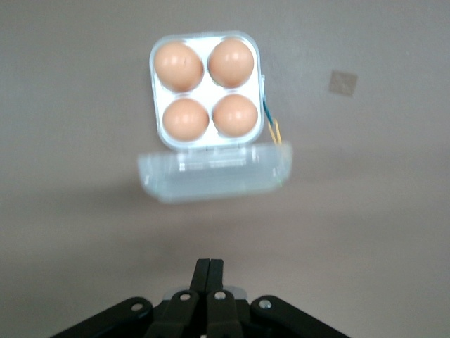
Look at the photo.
Input: what depth is the brown egg at (178, 66) at
Measure in millimeters. A rough figure will do. Number only.
Output: 226
Input: how wide would u say the brown egg at (178, 66) is
Measure in millimeters. A rough figure will do. Number only.
Output: 39
